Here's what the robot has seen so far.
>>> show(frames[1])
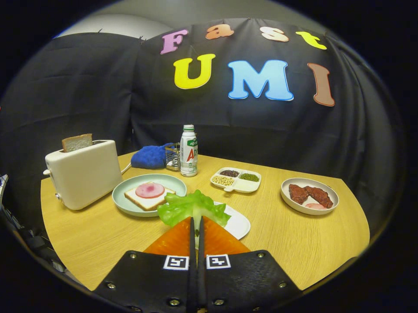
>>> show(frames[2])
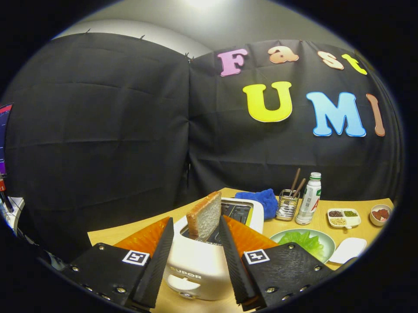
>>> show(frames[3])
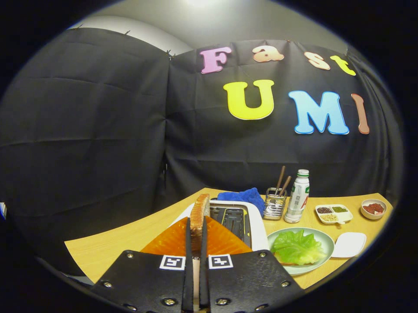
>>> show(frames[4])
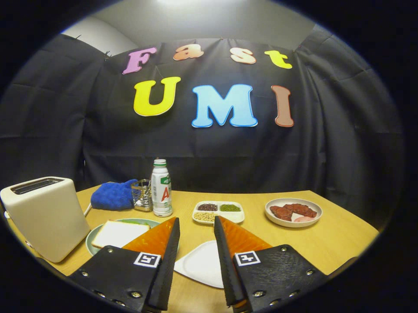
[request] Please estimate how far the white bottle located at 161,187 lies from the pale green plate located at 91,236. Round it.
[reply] 26 cm.
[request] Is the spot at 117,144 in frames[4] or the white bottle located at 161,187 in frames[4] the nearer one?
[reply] The white bottle located at 161,187 in frames[4].
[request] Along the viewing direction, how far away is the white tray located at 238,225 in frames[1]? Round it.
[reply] 26 cm.
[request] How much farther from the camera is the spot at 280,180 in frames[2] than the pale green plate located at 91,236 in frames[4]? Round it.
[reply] 56 cm.
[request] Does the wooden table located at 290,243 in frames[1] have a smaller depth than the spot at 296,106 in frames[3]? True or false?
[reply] True.
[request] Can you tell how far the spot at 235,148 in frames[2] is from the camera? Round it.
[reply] 88 cm.
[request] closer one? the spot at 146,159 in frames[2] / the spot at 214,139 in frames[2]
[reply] The spot at 146,159 in frames[2].
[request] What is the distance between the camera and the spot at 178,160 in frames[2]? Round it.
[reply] 100 cm.
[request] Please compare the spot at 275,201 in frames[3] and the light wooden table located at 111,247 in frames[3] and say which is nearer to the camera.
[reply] The light wooden table located at 111,247 in frames[3].
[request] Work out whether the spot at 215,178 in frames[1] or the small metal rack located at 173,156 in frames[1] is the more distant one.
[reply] The small metal rack located at 173,156 in frames[1].
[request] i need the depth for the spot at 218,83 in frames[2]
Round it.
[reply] 92 cm.
